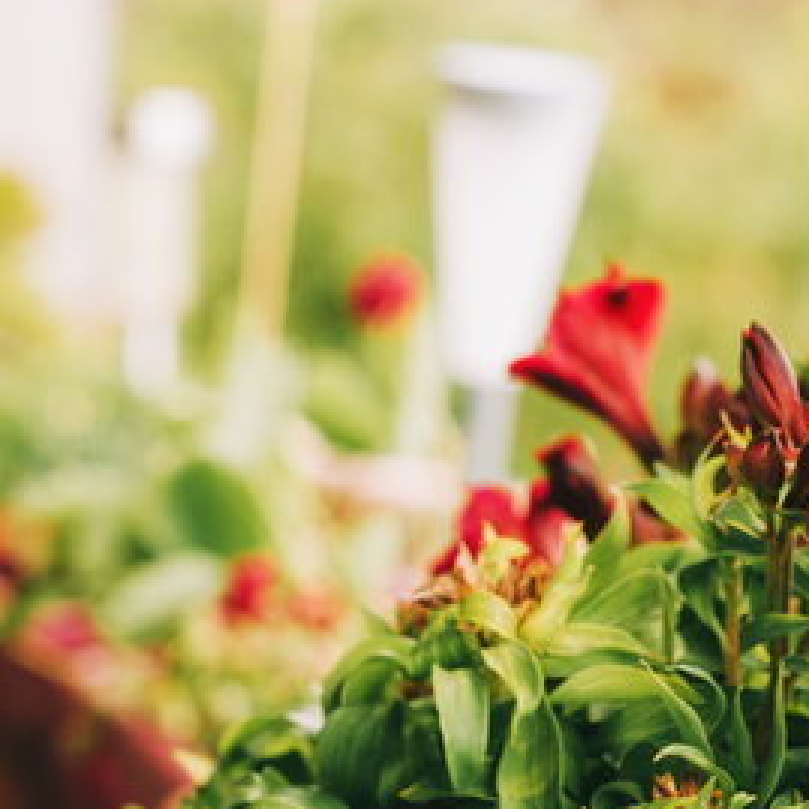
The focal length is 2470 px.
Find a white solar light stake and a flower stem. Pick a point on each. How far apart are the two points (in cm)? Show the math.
White solar light stake: pixel (506, 218), depth ≈ 92.3 cm
Flower stem: pixel (275, 163), depth ≈ 120.4 cm
Difference across the image ≈ 14.8 cm
Depth difference = 120.4 − 92.3 = 28.1 cm
Total distance = √(difference across the image² + depth difference²) = √(14.8² + 28.1²) = 31.8 cm
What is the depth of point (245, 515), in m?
0.970
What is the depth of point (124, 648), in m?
0.928
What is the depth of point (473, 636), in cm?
55.0
